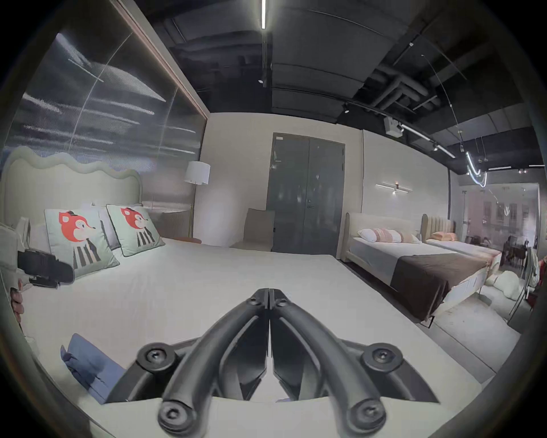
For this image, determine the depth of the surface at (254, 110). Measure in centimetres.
275.4 centimetres
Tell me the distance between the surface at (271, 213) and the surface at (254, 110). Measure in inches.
88.5 inches
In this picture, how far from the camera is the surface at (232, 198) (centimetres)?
283.7 centimetres
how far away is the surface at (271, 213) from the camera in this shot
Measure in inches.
81.6 inches
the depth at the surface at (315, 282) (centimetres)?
80.7 centimetres
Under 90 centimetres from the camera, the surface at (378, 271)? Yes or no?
no
